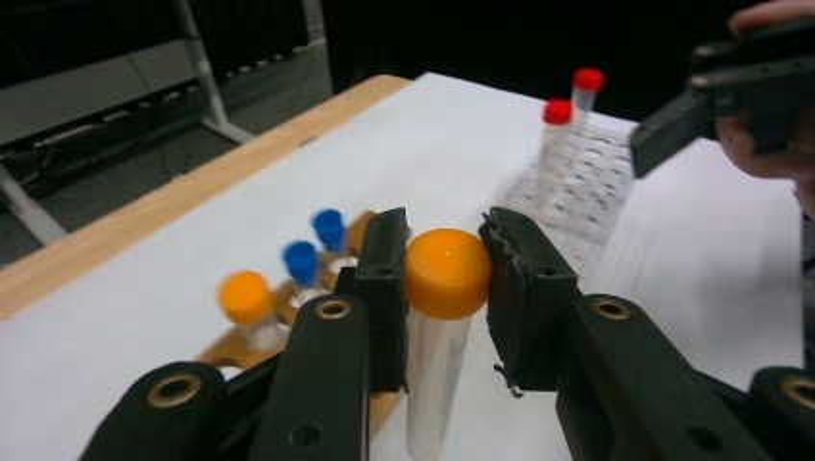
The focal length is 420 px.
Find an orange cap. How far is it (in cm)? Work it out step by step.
Position in the image: (448, 260)
Endpoints: (447, 229), (447, 319)
Size in pixels = 319 − 229 = 90 px
True size ≈ 1.9 cm
Distance from the camera = focal length × true size ÷ size in pixels = 420 × 1.9 ÷ 90 = 8.9 cm
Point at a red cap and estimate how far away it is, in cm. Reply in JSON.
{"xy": [589, 79], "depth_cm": 34.2}
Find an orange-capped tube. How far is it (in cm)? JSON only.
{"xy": [245, 292], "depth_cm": 17.3}
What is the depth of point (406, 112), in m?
0.576
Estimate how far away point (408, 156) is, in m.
0.489
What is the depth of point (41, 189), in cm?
151.3
